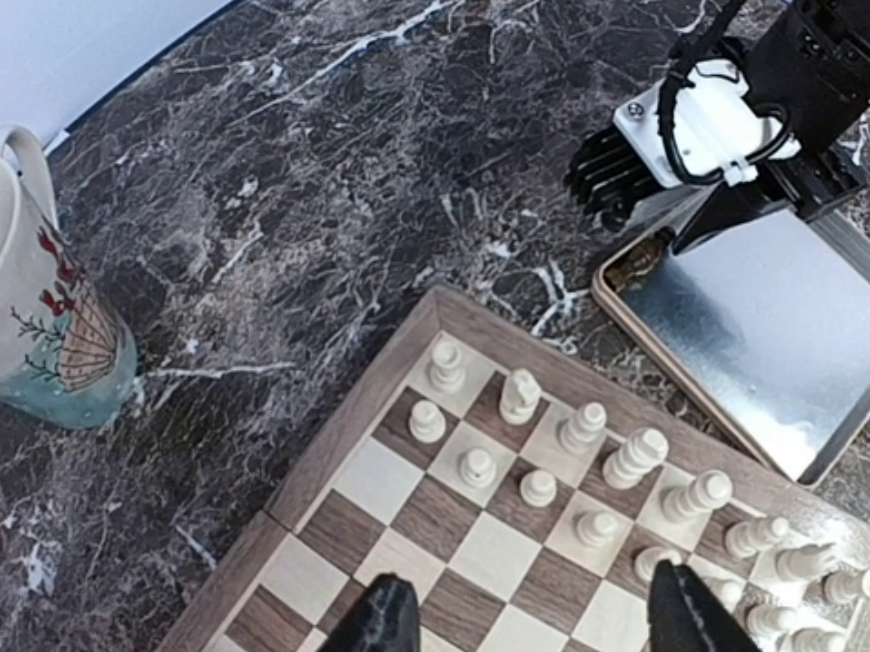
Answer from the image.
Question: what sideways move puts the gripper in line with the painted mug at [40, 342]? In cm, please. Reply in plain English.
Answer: Roughly 20.8 centimetres left.

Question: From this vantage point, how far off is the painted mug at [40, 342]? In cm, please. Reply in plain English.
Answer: The depth is 21.0 centimetres.

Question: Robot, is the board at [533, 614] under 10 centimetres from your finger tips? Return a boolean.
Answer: False

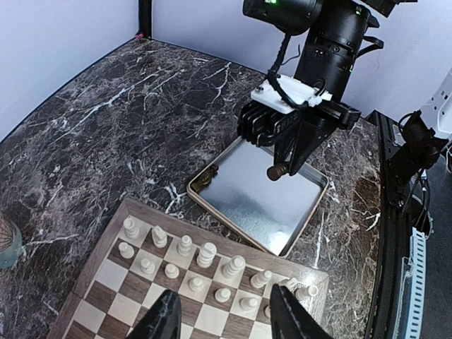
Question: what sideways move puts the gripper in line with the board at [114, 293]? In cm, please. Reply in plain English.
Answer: Roughly 12.1 centimetres left.

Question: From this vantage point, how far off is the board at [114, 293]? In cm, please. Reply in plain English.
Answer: The depth is 22.8 centimetres.

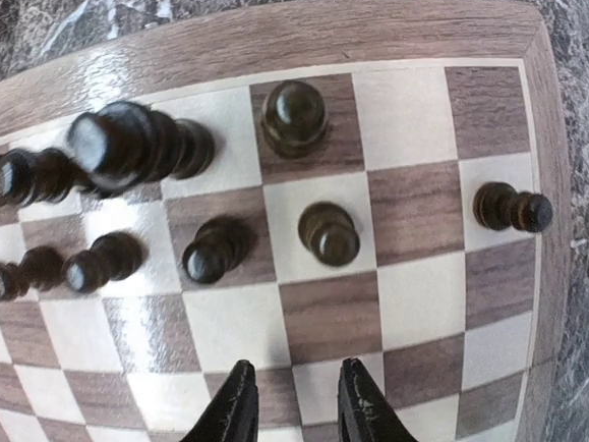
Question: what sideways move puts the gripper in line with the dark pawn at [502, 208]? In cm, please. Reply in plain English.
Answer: Roughly 6.0 centimetres right.

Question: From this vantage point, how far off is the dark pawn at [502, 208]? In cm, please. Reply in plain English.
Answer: The depth is 9.0 centimetres.

